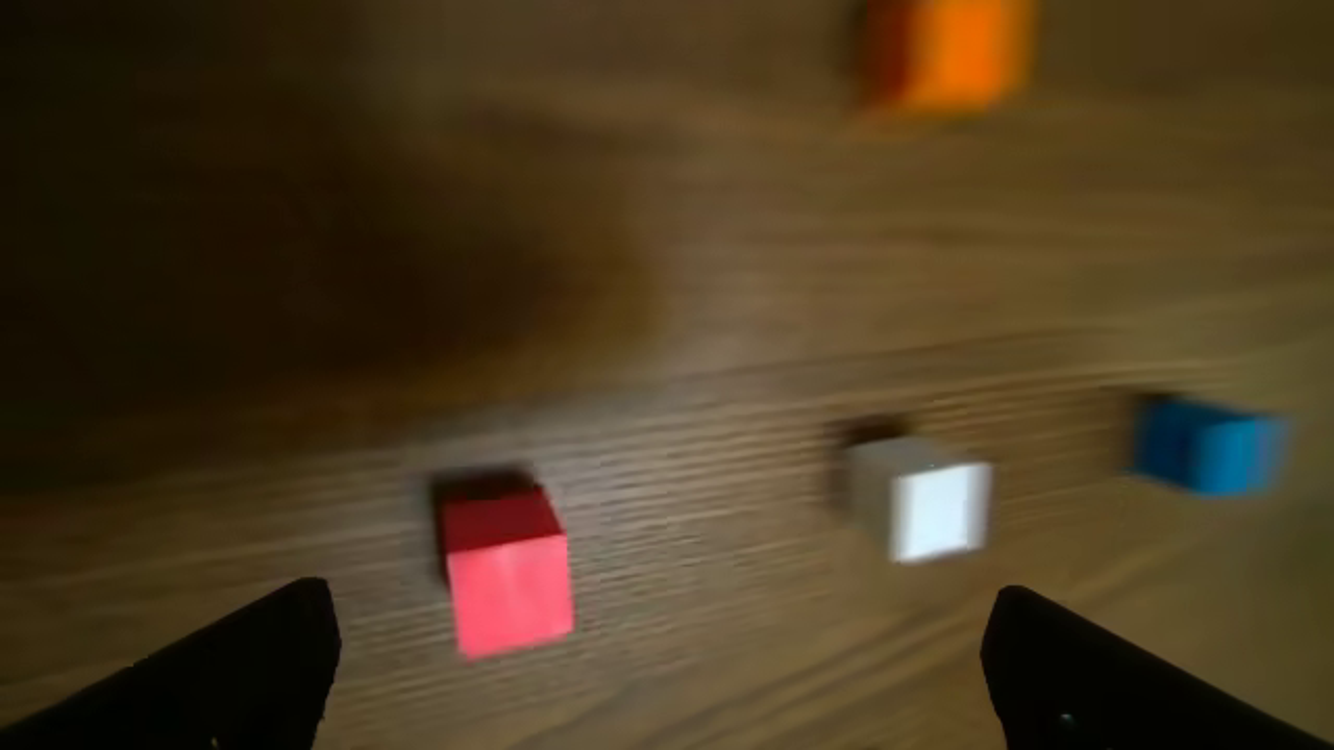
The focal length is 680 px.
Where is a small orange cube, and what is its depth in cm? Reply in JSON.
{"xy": [949, 48], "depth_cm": 15.4}
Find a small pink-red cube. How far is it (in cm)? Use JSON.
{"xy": [505, 567], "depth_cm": 14.3}
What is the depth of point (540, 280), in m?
0.16
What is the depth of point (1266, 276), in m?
0.23
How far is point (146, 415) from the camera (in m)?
0.14
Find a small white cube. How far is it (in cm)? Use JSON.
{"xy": [920, 496], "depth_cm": 17.6}
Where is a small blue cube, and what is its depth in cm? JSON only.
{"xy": [1205, 442], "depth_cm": 22.0}
